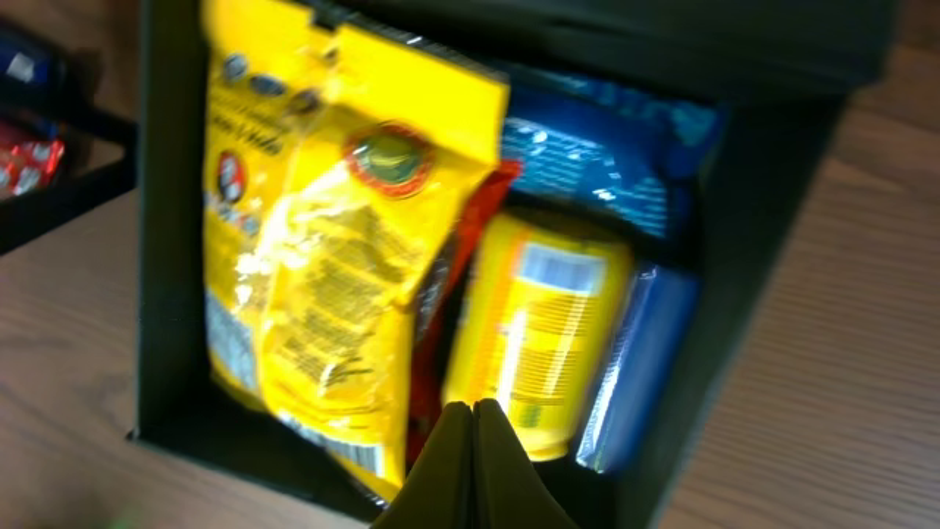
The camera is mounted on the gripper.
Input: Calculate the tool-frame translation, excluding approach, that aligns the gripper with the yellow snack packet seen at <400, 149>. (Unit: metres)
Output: left 0.020 m, up 0.043 m
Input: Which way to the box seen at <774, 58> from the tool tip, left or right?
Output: right
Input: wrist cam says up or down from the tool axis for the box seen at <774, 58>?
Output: up
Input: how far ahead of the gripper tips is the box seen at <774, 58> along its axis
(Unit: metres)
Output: 0.052 m
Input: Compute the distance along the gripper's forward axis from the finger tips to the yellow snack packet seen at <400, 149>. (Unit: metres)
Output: 0.070 m
